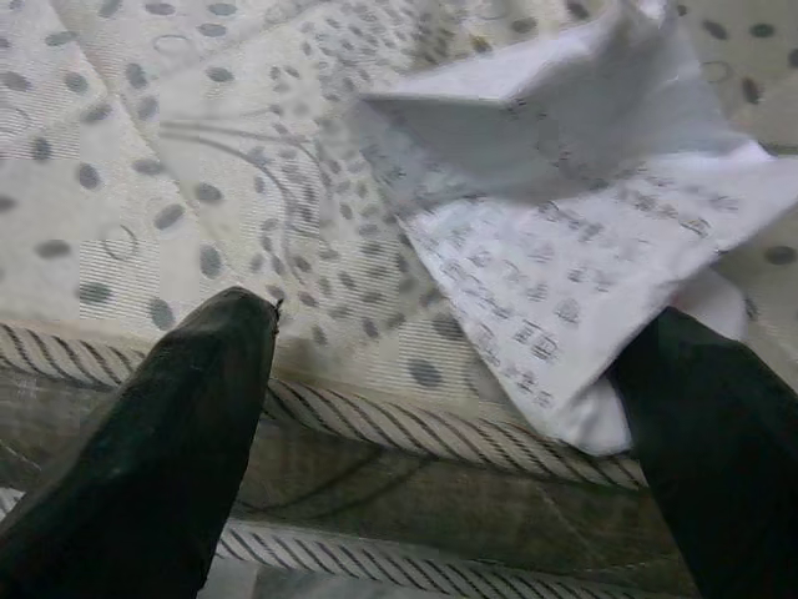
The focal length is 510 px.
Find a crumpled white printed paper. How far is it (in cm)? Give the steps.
Location: (560, 251)
Edges: (449, 301), (722, 112)
Apparent size = sqrt((722 - 449)^2 + (301 - 112)^2) = 332 px
Real size ≈ 6.9 cm
Depth = focal length * real size / apparent size = 510 * 6.9 / 332 = 10.6 cm
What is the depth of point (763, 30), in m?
0.145
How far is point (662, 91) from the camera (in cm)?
10.4
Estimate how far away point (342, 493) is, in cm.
10.5
